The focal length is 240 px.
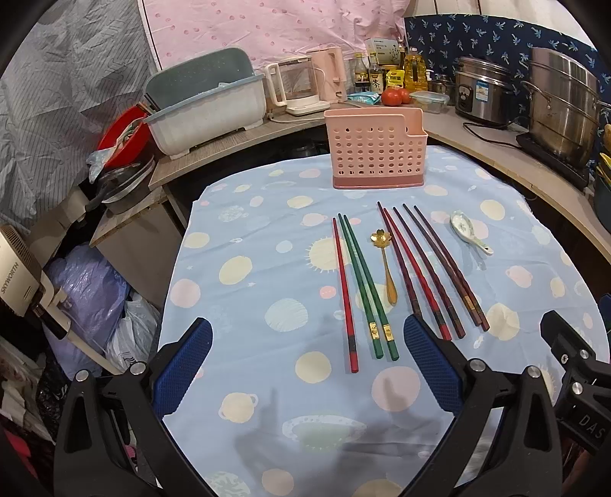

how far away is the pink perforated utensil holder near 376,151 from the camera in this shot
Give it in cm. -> 37.6
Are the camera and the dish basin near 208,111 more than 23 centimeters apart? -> Yes.
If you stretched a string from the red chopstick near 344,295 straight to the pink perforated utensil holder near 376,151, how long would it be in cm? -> 26.2
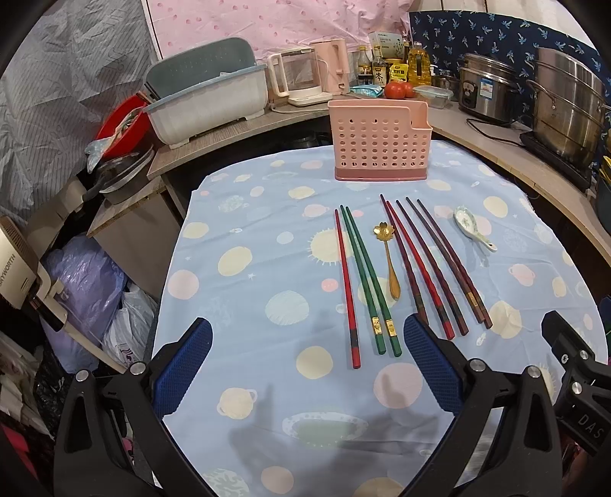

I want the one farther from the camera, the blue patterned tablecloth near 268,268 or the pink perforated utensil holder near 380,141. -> pink perforated utensil holder
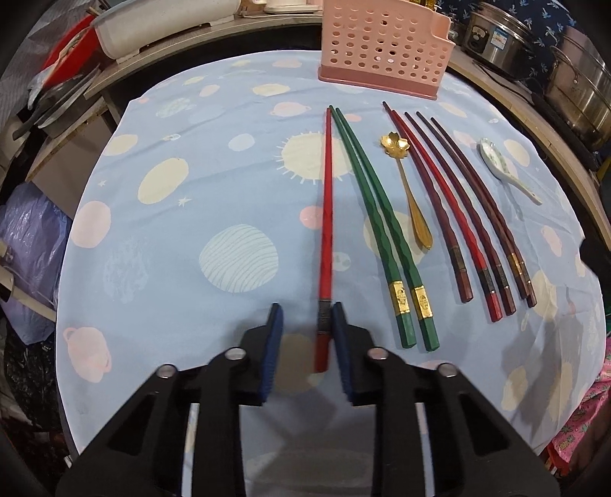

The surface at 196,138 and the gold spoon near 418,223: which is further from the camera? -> surface at 196,138
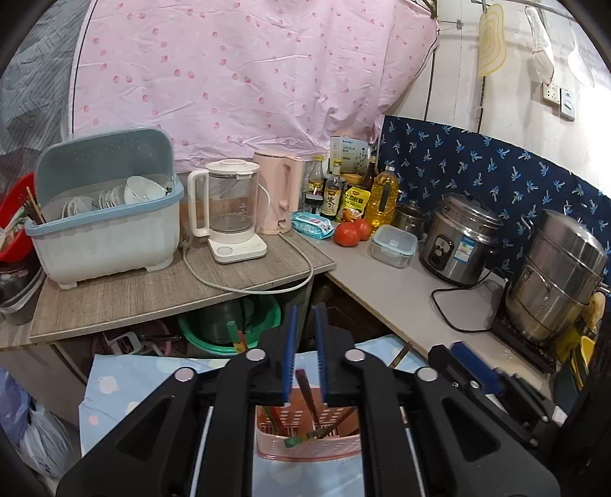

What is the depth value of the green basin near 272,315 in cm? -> 76.2
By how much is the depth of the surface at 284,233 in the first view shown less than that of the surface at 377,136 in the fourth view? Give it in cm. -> 68.9
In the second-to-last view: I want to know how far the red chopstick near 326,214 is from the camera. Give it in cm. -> 15.7
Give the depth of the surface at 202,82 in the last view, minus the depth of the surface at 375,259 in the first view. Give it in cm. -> 20.7
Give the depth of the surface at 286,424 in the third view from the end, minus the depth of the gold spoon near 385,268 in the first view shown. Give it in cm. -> -12.0
